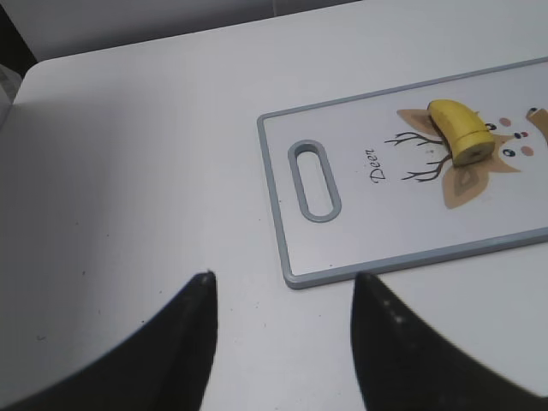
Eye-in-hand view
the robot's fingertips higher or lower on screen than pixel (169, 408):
higher
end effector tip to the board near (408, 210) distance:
28.7 centimetres
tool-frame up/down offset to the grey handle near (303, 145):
down 4.4 centimetres
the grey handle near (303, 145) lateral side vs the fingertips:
right
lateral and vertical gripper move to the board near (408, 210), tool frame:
right 11.7 centimetres, down 8.0 centimetres
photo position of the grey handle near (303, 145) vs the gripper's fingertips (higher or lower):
higher
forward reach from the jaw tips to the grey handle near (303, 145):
33.6 centimetres
